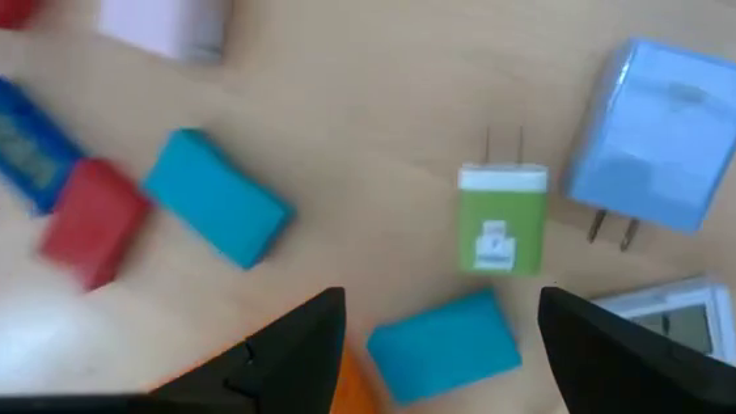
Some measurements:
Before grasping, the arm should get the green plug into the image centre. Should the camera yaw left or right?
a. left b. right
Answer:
b.
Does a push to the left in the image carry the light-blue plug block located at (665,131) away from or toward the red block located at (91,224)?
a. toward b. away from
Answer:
a.
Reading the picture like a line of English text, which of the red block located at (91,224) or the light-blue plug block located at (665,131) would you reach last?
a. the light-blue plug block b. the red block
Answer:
a.
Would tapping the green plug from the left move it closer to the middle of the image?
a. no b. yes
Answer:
a.
